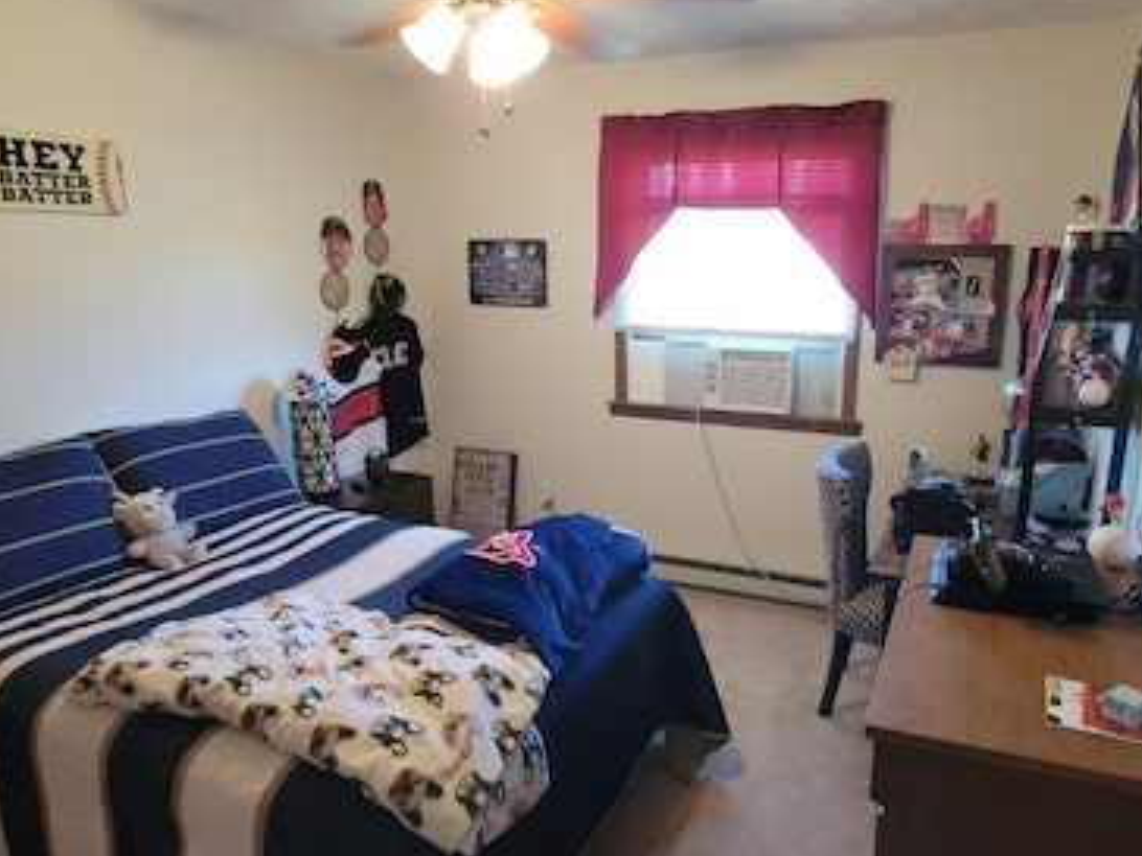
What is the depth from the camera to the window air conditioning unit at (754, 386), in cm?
355.3
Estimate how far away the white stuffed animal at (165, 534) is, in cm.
242.4
